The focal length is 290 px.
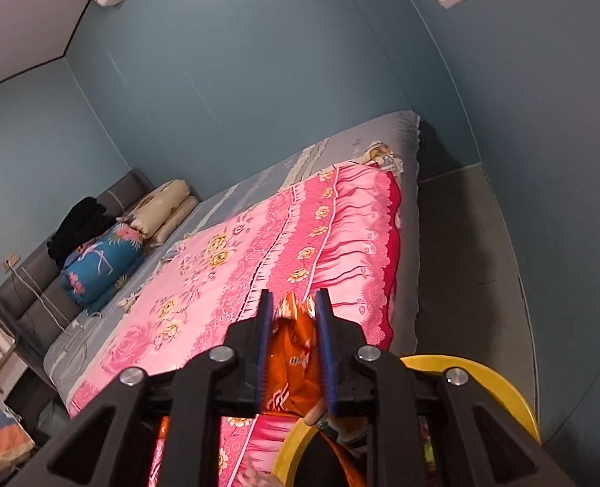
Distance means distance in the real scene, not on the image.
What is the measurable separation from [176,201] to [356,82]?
1.57 meters

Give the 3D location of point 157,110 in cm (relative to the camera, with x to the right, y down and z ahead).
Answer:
(-112.8, -104.0, 193.7)

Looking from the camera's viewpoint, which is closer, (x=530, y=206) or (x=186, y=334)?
(x=530, y=206)

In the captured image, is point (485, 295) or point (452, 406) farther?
point (485, 295)

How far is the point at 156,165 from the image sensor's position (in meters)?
2.34

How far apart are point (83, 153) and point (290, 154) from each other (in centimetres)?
198.0

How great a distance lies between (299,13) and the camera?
121.6 centimetres

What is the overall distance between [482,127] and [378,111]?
2.260ft

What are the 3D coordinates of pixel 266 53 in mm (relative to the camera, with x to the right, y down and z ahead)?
(-194, -1105, 1432)

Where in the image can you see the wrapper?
(291, 366)

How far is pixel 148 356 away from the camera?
765mm

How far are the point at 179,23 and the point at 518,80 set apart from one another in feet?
6.59

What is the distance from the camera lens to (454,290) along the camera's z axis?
958 mm

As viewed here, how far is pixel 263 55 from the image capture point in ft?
4.75

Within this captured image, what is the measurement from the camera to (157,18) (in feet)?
4.62

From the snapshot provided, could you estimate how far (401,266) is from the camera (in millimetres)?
612

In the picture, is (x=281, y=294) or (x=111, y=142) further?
(x=111, y=142)

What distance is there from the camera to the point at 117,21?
1.46m
